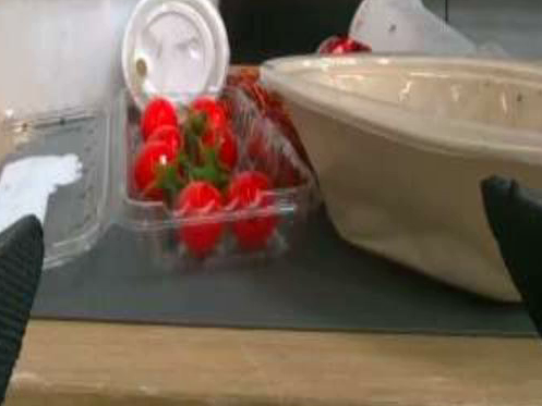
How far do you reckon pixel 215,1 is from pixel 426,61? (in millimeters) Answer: 484 mm.
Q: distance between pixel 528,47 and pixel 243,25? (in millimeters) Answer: 2690 mm.
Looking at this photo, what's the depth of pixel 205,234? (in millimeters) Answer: 254 mm.
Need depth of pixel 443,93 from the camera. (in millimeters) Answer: 327 mm.
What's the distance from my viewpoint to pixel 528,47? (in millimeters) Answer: 2945 mm.
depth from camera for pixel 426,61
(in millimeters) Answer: 338 mm.
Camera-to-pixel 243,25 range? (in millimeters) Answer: 699 mm.
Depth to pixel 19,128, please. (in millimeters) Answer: 419 mm.
